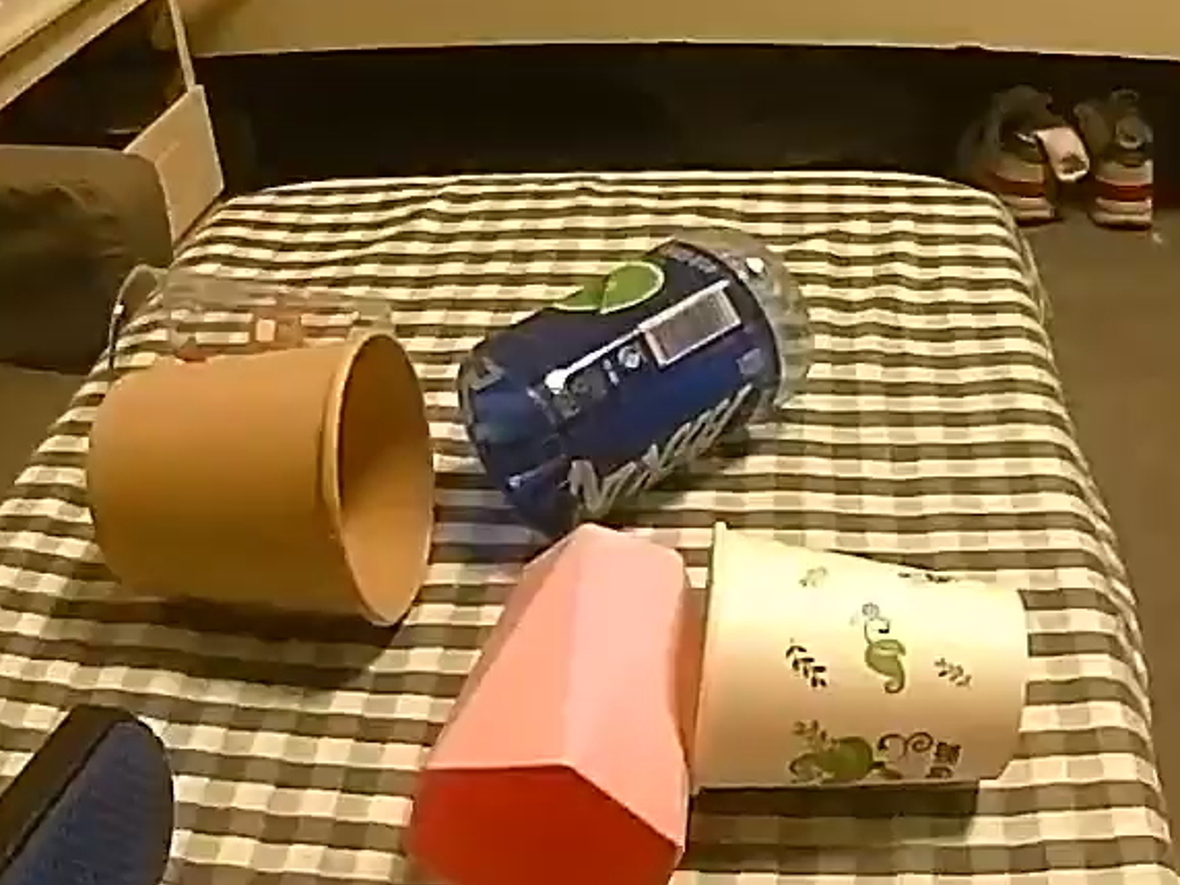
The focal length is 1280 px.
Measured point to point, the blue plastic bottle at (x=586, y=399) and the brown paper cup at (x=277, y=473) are 10.0 cm apart.
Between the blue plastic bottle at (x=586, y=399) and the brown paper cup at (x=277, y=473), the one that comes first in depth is the brown paper cup.
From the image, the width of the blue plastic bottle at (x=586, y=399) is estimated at 6.8 cm.
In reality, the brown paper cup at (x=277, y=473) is 7.6 cm wide.
